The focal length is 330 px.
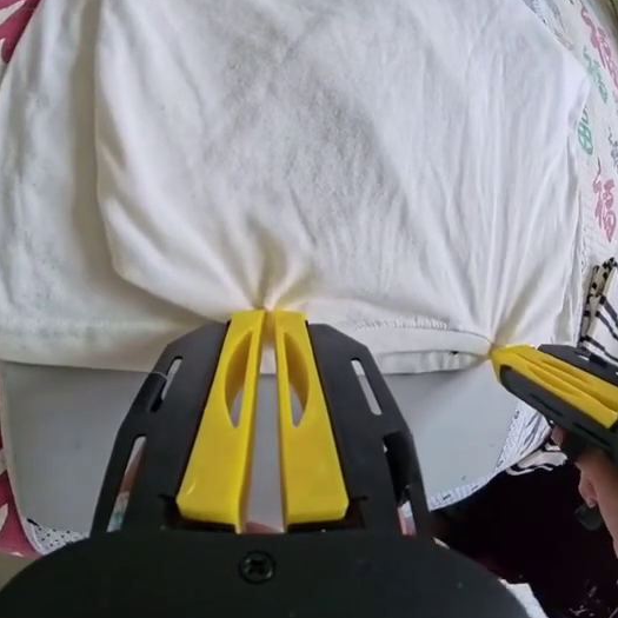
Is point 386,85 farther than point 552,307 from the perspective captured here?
No

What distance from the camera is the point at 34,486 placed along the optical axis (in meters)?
0.119

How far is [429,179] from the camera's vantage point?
0.171 m

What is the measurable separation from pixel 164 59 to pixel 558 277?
0.331 meters

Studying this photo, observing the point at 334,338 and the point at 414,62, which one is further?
the point at 414,62

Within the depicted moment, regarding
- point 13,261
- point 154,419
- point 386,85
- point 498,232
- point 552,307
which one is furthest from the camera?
point 552,307

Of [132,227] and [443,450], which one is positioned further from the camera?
[443,450]

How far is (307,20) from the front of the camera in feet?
0.418

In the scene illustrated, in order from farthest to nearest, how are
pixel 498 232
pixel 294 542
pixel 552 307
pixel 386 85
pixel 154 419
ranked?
1. pixel 552 307
2. pixel 498 232
3. pixel 386 85
4. pixel 154 419
5. pixel 294 542

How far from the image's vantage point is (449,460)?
245 mm

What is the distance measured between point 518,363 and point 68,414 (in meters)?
0.261

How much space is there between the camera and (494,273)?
210 millimetres

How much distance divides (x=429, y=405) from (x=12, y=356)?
245 mm

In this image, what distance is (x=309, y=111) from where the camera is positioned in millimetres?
138

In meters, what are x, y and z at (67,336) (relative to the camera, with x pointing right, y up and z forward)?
(-0.103, -0.012, 0.117)

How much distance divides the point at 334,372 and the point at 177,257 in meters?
0.080

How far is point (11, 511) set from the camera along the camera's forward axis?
11.5cm

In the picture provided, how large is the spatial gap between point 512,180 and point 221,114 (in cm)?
19.9

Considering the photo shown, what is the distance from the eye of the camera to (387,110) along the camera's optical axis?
0.498 feet

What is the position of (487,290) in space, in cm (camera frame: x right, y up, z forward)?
(12.2, 1.2, 21.0)

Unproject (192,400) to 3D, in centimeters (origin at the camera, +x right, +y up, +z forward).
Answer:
(-3.0, -2.4, 8.2)

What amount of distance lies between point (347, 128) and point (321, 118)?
1.4 cm

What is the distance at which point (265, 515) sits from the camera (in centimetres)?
17.6
